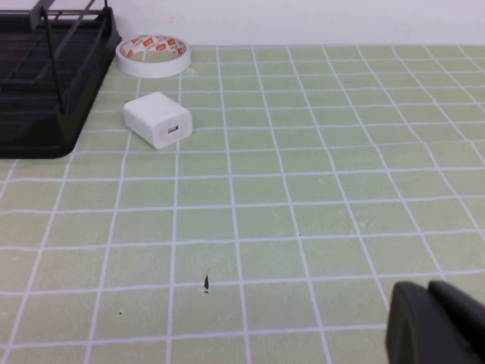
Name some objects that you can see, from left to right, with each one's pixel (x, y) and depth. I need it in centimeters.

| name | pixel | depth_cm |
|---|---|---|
| black dish rack | [54, 64] | 41.5 |
| white tape roll | [136, 57] | 61.0 |
| white rectangular box | [161, 121] | 43.5 |

